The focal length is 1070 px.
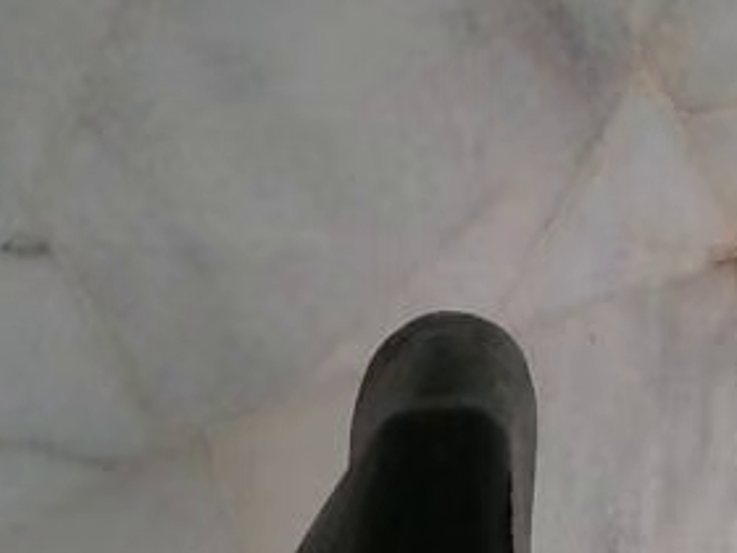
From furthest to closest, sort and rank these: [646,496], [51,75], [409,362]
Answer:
[51,75], [646,496], [409,362]

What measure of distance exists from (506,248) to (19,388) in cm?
31.4

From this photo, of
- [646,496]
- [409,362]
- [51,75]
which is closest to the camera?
[409,362]

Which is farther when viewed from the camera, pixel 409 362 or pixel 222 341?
pixel 222 341

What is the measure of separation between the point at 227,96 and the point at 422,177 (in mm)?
135

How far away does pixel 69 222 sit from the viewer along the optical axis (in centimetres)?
70.1

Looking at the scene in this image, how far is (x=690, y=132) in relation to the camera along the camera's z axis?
0.641m

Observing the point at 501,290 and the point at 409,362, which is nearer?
the point at 409,362

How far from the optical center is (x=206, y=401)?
0.670m

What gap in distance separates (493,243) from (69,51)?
299mm

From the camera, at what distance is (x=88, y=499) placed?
0.674m

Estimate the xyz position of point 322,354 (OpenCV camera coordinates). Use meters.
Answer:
(-0.027, 0.049, 0.662)

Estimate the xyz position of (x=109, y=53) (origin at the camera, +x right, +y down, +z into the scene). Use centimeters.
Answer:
(-16.2, -14.0, 71.3)

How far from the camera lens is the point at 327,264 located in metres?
0.669

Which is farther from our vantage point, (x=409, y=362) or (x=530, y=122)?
(x=530, y=122)

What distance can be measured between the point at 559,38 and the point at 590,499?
0.287 meters

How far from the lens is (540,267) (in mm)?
647

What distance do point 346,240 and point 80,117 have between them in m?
0.189

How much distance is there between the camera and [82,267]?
0.695 meters

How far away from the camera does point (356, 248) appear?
668 millimetres

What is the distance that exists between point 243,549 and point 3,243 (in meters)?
0.245

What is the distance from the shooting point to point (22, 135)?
0.715m

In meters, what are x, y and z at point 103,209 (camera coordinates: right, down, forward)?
(-0.163, -0.041, 0.699)
